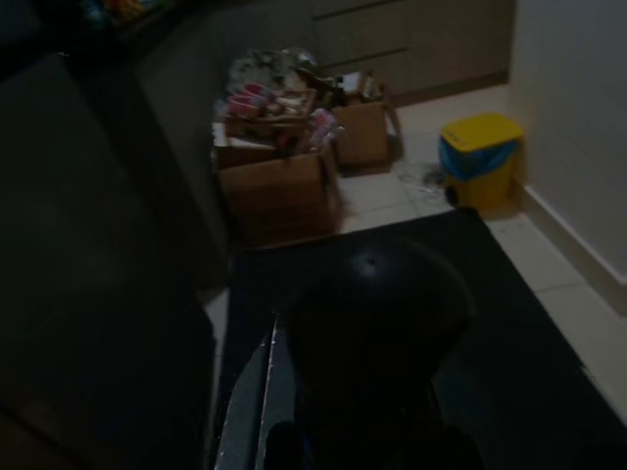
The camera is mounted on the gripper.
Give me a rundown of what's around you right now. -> I'm in a dimly lit room with a pale tiled floor and a dark mat or flat surface in front of me. Open cardboard boxes full of assorted items sit near some drawers at the back, and a yellow bin with a blue liner stands by the wall on the right. A dark rounded object fills the lower middle of my view.
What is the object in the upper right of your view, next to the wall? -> It's a yellow bin with a blue liner.
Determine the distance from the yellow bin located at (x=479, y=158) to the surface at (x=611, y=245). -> 411 millimetres.
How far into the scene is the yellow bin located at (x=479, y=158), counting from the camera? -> 1169 millimetres.
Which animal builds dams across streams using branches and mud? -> Beavers build dams out of branches and mud.
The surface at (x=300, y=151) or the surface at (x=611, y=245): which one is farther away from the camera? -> The surface at (x=300, y=151).
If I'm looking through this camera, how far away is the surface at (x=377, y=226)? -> 1342 millimetres.
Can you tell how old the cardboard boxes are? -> No, I can't tell their age from what I see.
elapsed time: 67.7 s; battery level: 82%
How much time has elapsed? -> 67.7 s
